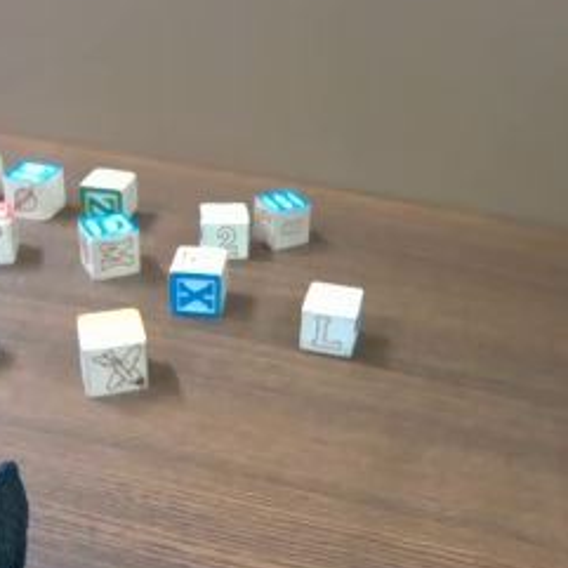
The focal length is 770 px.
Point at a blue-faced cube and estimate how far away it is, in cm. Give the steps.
Pixel: (196, 274)
Edges: (196, 317), (200, 249)
Size in the image = sqrt((200 - 196)^2 + (317 - 249)^2) = 68 px
Physical size ≈ 4.0 cm
Depth = focal length * physical size / size in the image = 770 * 4.0 / 68 = 45.3 cm
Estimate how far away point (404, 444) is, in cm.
37.2
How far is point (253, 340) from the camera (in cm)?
43.4
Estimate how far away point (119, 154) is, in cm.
65.6
